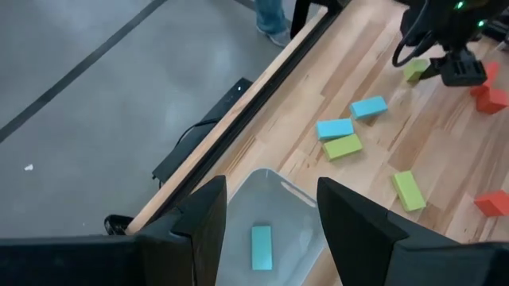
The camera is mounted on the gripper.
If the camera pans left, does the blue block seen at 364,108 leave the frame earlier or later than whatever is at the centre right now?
earlier

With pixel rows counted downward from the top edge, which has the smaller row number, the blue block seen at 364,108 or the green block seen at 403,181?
the blue block

